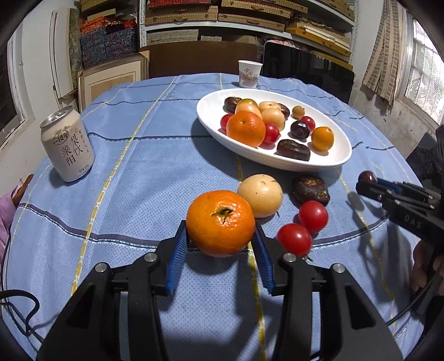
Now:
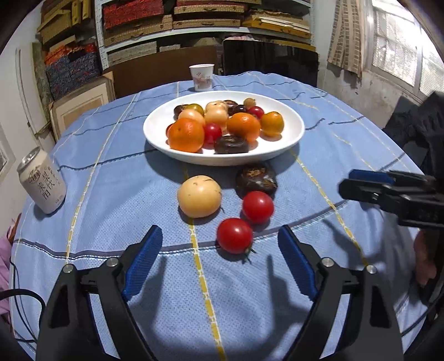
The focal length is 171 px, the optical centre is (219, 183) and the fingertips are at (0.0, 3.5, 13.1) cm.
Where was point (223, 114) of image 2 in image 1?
[281, 116]
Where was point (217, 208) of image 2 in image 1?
[275, 211]
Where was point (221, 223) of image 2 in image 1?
[282, 227]
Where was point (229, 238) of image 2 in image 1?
[291, 243]
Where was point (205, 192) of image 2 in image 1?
[272, 193]
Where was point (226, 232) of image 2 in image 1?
[288, 237]
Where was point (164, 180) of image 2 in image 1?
[216, 171]
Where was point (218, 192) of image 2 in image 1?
[281, 195]
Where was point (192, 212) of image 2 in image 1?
[255, 212]
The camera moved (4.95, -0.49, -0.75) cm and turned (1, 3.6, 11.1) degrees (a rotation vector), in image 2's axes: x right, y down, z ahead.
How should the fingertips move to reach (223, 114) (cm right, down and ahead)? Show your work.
In image 1: (281, 116)
Lens distortion: too large to triangulate
Depth ≈ 23.6 cm
Right of the camera ≈ 0.6 cm
Down from the camera ≈ -10.1 cm
Offset = (right, down, depth) - fingertips = (0.6, -10.1, 23.6) - (0.0, 3.5, 13.1) = (0.6, -13.6, 10.5) cm
Between the fingers? no
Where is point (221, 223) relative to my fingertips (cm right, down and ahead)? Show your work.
In image 1: (282, 227)
Lens distortion: too large to triangulate
Depth ≈ 13.7 cm
Right of the camera = (x - centre x) * depth / focal length = (221 - 219) * 13.7 / 171 = 0.2 cm
Down from the camera = (y - centre y) * depth / focal length = (223 - 183) * 13.7 / 171 = 3.2 cm
Offset = (right, down, depth) - fingertips = (0.2, 3.2, 13.7) - (0.0, 3.5, 13.1) = (0.2, -0.3, 0.6) cm
Between the fingers? maybe
